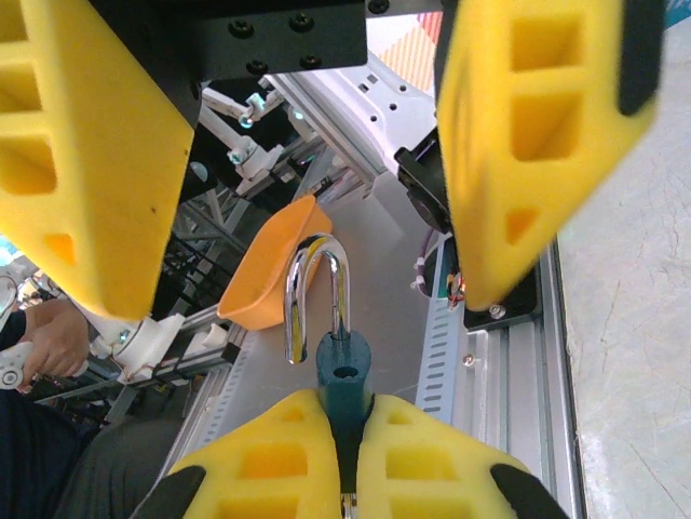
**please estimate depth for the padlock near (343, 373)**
0.084 m

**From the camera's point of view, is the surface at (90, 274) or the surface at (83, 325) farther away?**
The surface at (83, 325)

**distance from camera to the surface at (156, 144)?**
0.098 m

